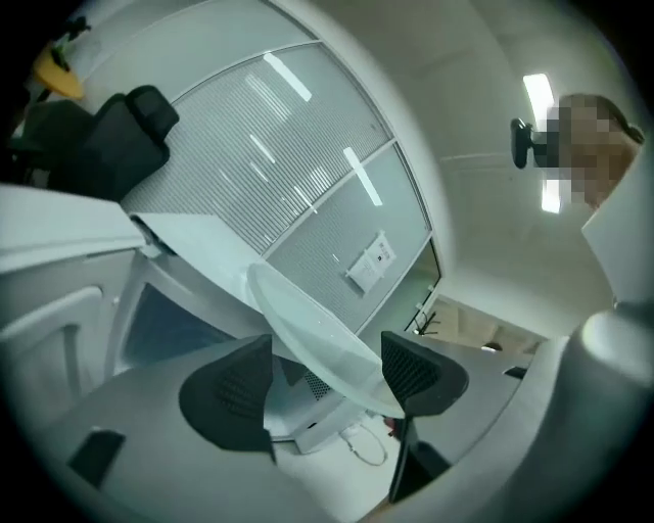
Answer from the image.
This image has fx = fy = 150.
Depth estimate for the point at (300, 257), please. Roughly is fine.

Approximately 95 centimeters.

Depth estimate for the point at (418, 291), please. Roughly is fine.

Approximately 186 centimeters.

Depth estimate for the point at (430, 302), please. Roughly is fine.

Approximately 199 centimeters.

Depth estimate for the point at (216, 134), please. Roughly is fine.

Approximately 56 centimeters.

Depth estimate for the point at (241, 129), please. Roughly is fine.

Approximately 61 centimeters.

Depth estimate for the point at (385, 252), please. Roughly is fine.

Approximately 127 centimeters.

